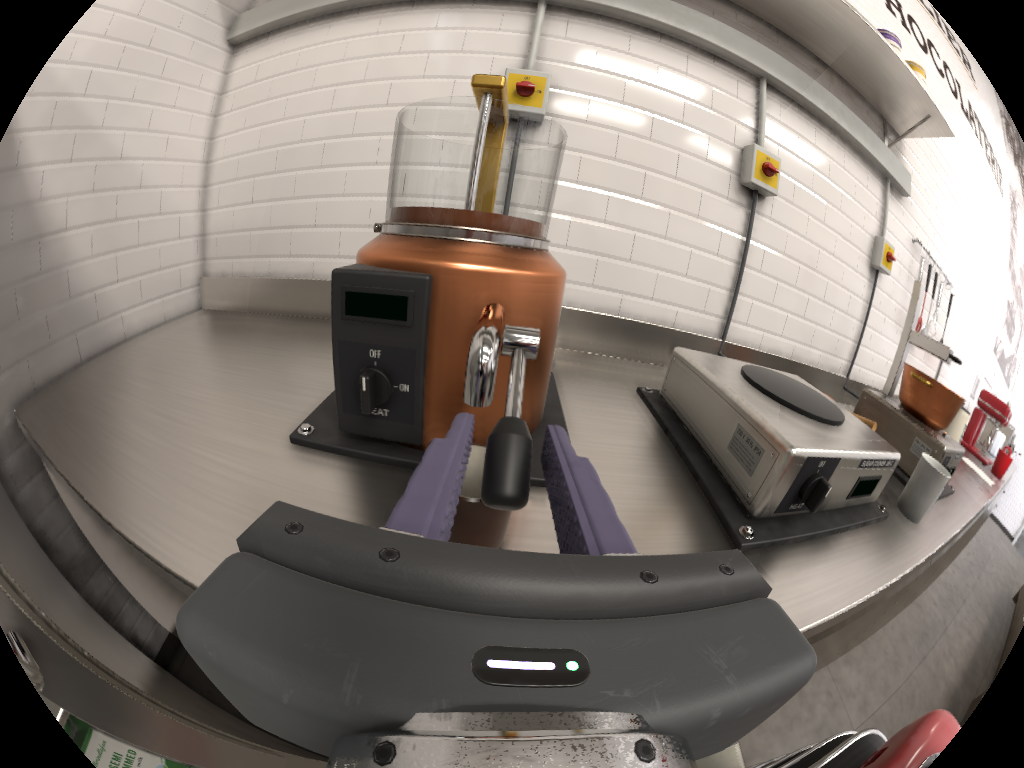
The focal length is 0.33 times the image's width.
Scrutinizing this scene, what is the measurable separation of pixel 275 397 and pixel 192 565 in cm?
28.5

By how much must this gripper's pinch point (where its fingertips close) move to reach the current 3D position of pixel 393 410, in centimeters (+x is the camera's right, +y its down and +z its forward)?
(-11.2, -0.7, 11.0)

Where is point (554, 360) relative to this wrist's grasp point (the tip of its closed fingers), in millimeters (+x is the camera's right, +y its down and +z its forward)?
(90, -81, 491)

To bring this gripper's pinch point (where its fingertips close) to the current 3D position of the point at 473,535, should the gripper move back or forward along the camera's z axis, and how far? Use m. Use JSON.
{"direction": "forward", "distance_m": 0.020}

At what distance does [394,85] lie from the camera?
532mm

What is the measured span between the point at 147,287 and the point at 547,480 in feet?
3.447

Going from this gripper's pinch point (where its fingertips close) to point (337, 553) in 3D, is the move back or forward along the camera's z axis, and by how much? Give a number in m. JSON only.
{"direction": "back", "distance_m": 0.146}

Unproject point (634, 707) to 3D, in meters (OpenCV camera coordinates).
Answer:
(0.019, 0.049, 0.033)

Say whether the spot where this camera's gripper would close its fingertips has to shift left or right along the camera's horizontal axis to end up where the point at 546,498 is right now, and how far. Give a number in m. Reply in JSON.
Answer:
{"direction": "right", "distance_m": 0.036}

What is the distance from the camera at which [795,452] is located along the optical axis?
25.1 centimetres

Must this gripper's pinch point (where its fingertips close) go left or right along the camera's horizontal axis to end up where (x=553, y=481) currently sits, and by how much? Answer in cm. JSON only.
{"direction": "right", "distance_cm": 2.2}

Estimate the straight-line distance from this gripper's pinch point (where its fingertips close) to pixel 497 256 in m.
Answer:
0.169

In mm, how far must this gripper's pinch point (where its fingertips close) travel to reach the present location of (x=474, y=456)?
76

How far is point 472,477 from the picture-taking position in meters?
0.280

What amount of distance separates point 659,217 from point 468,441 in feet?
2.391

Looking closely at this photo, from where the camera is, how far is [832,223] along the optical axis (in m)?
0.608

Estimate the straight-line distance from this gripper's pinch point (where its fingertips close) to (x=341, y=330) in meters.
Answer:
0.191

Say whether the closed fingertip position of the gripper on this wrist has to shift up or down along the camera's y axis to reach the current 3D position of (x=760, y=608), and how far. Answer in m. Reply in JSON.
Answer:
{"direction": "down", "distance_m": 0.018}

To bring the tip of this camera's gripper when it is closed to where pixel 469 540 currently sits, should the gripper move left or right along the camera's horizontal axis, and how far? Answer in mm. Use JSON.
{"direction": "left", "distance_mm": 29}

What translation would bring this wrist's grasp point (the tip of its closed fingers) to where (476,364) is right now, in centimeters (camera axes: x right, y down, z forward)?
(-2.0, -4.5, 0.2)
